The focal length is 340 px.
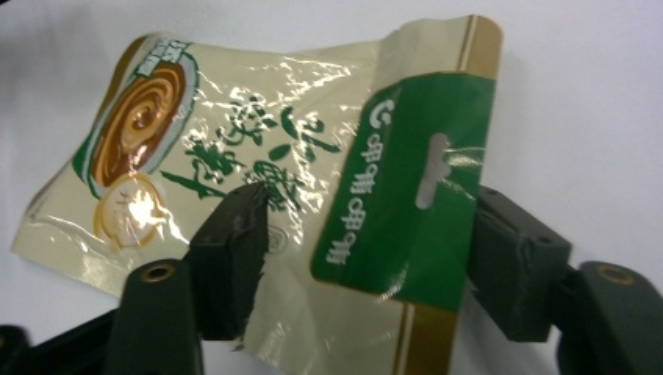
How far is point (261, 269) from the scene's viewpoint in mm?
109

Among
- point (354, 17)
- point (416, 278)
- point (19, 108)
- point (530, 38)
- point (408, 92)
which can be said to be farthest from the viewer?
point (19, 108)

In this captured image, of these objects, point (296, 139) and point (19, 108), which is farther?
point (19, 108)

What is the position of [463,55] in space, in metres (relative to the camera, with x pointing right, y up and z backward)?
(0.044, 0.044, -0.111)

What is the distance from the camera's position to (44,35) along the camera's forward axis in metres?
0.22

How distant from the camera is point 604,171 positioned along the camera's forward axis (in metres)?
0.11

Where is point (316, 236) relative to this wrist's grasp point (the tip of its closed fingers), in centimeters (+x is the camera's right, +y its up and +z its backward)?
(-1.4, -0.8, -0.2)

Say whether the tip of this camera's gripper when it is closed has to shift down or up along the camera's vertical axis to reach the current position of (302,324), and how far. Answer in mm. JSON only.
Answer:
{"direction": "down", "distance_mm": 32}

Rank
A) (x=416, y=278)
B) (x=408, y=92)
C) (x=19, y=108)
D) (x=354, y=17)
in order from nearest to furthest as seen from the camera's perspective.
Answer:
(x=416, y=278) < (x=408, y=92) < (x=354, y=17) < (x=19, y=108)

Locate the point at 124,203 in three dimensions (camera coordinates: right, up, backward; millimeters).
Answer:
(-76, -6, -125)

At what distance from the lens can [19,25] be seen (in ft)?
0.75

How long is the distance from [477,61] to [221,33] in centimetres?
13.6

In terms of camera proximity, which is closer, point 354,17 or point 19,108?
point 354,17

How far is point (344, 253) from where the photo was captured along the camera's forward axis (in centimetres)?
10.3

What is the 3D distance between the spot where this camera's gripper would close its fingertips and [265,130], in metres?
0.05

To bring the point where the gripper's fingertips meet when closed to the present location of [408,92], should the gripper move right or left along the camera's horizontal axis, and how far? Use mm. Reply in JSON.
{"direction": "right", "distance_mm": 18}

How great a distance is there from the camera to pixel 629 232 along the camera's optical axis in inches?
3.86

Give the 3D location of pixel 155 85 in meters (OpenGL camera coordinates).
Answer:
(-0.074, 0.044, -0.144)

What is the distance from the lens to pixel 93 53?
198mm

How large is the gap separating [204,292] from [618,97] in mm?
146

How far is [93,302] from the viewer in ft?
0.41

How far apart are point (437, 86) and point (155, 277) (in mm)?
95

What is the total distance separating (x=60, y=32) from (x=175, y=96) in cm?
14.9

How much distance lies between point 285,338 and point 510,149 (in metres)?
0.10

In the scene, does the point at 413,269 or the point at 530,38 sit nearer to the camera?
the point at 413,269

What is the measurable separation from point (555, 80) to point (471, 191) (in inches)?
2.86

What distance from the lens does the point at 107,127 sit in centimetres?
14.2
